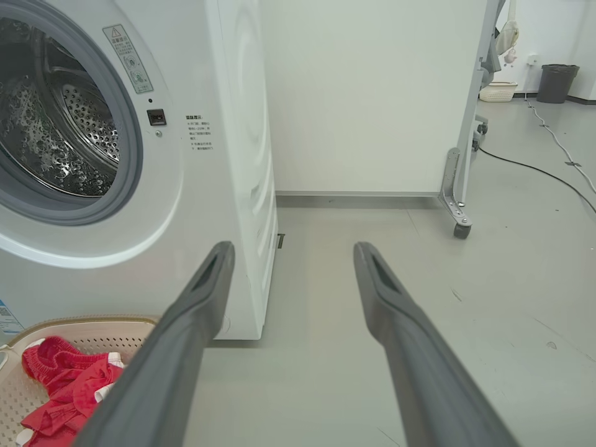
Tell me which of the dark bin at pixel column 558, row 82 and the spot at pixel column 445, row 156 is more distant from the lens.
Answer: The dark bin at pixel column 558, row 82
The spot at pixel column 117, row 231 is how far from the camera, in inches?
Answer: 18.9 in
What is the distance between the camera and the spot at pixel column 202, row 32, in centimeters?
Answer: 32.3 cm
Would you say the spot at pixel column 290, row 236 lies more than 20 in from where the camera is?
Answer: Yes
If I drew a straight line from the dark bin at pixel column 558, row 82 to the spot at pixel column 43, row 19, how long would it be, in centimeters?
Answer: 322.9 cm
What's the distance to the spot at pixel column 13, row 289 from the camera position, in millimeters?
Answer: 530 mm
